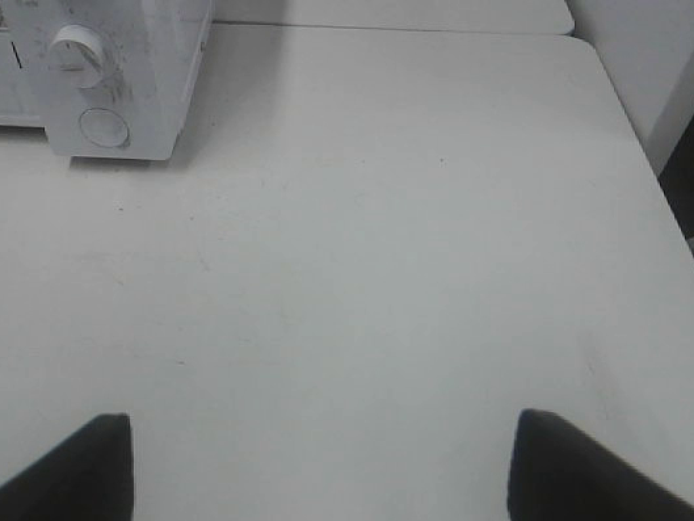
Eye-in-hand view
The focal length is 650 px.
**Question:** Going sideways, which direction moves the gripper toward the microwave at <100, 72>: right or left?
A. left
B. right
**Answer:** A

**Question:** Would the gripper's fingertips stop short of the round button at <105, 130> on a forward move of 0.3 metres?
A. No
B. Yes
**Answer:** B

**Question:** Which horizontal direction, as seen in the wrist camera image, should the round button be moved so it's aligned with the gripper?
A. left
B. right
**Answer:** B

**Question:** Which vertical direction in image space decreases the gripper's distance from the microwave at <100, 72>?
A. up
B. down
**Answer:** A

